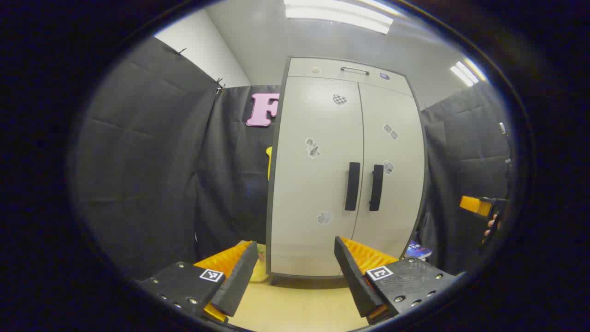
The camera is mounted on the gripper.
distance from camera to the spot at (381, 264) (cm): 7.4
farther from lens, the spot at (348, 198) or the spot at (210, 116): spot at (210, 116)
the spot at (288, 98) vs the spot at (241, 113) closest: spot at (288, 98)
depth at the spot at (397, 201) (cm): 38.5
